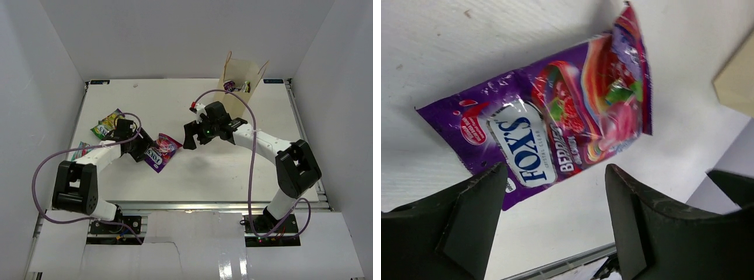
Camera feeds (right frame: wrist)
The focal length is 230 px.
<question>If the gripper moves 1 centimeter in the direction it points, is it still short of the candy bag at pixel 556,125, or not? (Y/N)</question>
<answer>Y</answer>
